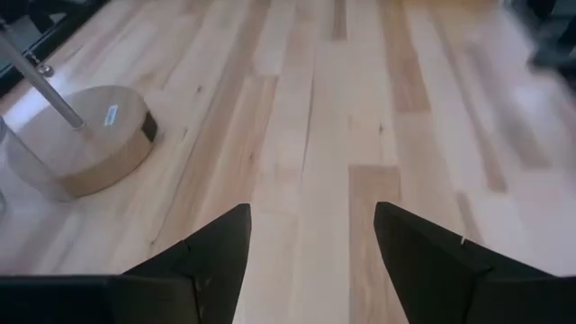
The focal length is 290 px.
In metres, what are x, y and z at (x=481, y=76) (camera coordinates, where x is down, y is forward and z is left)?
(-0.105, 0.342, -0.227)

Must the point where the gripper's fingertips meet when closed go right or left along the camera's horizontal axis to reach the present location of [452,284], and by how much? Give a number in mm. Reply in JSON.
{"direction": "right", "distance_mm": 26}

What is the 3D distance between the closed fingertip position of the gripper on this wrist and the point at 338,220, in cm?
14.3

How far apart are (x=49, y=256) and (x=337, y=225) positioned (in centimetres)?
25.2

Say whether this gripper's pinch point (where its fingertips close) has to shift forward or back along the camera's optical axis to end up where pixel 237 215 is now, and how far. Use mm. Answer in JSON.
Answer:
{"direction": "back", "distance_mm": 18}

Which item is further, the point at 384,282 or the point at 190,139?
the point at 190,139

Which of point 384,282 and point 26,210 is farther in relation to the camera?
point 26,210

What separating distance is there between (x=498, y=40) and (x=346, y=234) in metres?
0.350

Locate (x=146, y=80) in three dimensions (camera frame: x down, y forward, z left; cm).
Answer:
(-11.9, 41.0, 20.3)

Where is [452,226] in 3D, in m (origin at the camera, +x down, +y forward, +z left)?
(0.049, 0.232, -0.130)

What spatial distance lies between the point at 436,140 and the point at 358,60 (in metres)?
0.160

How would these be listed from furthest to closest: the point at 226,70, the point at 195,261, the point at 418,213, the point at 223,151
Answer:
the point at 226,70 → the point at 223,151 → the point at 418,213 → the point at 195,261

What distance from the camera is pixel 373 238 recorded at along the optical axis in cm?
23.3

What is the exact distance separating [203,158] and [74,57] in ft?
1.180

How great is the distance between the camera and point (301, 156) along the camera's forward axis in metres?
0.294

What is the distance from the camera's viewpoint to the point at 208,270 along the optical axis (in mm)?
64

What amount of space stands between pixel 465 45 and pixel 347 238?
1.061 ft

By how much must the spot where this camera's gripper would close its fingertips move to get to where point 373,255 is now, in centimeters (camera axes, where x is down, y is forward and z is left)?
(5.1, 11.5, -5.5)

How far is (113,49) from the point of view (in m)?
0.478

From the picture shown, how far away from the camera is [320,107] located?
0.336 meters

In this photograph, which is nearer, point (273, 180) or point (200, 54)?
point (273, 180)

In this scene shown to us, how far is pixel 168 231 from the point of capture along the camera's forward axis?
0.837 feet

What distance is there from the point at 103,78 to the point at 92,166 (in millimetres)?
221

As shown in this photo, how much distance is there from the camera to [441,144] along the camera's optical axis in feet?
0.933

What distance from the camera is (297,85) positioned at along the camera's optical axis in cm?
36.7

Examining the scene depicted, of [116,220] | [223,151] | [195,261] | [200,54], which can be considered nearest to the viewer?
[195,261]

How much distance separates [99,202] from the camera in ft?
0.929
